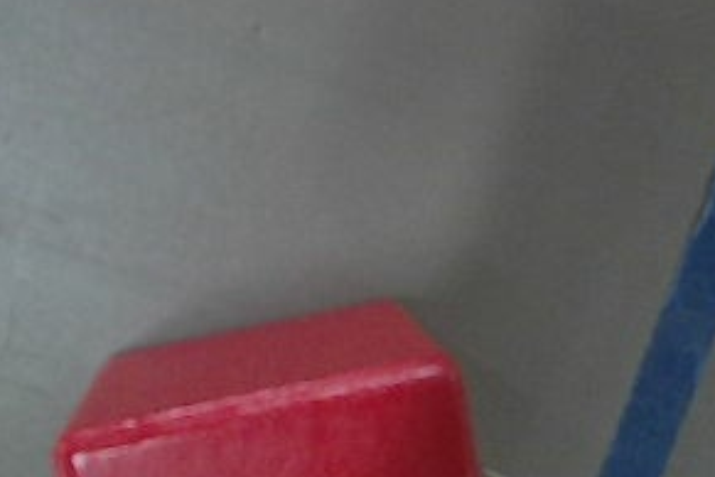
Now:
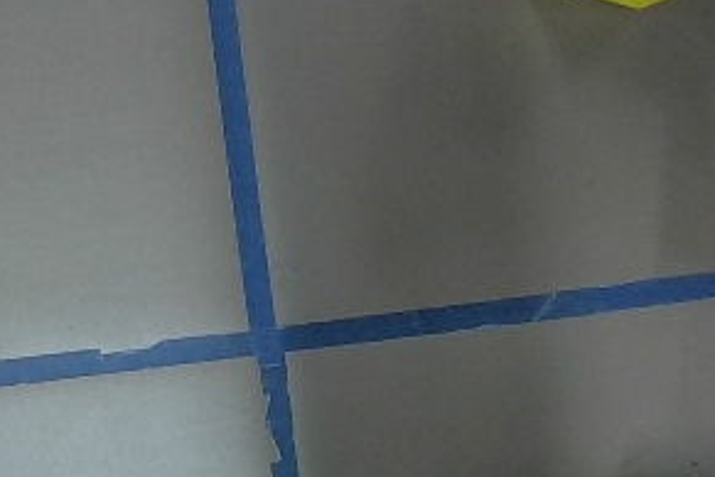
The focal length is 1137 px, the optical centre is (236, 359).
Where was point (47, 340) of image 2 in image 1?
out of view
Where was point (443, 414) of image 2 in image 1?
out of view
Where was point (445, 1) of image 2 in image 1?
out of view
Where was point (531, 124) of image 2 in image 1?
out of view
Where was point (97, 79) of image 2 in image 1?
out of view
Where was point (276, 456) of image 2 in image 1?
out of view
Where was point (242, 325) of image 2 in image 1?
out of view
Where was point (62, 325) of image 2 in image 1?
out of view
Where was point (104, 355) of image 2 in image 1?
out of view
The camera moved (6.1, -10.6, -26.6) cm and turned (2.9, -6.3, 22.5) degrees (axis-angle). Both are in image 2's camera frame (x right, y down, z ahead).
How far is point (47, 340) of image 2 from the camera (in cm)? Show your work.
In image 1: out of view, so can't triangulate
Depth ≈ 42.7 cm
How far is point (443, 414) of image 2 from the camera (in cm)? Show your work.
In image 1: out of view, so can't triangulate
Depth ≈ 42.7 cm
